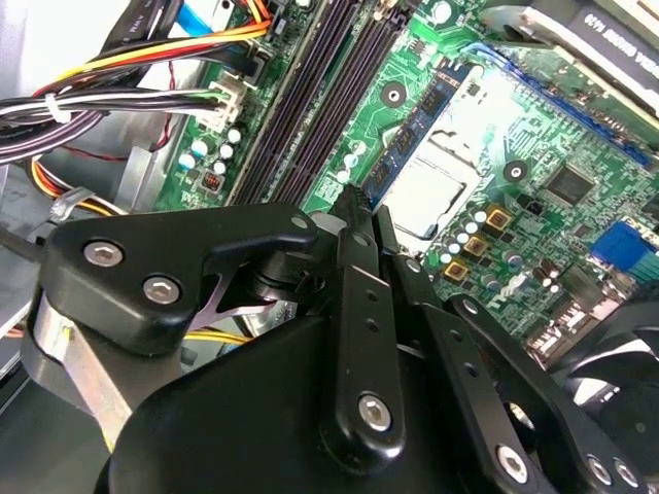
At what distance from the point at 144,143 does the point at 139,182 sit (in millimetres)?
21

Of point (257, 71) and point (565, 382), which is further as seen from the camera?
point (565, 382)

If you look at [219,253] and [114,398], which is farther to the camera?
[219,253]

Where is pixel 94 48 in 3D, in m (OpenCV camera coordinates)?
(-0.114, -0.095, 0.197)

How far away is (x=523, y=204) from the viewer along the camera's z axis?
0.218m

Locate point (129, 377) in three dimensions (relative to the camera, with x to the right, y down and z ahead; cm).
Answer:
(-3.3, 2.2, 6.8)

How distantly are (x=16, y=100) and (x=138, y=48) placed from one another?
0.150ft

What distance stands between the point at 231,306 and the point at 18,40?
0.192 m

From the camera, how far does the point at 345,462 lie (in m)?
0.062

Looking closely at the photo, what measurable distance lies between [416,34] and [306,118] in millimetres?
62

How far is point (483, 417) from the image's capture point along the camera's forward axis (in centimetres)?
7.4

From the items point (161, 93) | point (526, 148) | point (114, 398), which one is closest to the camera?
point (114, 398)

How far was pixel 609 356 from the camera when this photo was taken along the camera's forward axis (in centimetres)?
19.1

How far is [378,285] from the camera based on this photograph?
0.103m

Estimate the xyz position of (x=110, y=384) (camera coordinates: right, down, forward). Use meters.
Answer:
(-0.036, 0.023, 0.066)

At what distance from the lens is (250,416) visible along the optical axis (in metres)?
0.063

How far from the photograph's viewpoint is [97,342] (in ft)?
0.230

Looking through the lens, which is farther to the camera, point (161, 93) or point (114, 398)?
point (161, 93)

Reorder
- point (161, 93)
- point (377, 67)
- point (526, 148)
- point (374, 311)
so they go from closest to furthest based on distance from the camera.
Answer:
point (374, 311)
point (161, 93)
point (377, 67)
point (526, 148)

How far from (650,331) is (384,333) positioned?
0.517 ft

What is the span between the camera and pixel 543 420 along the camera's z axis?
0.096 metres

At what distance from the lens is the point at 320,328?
8.9cm
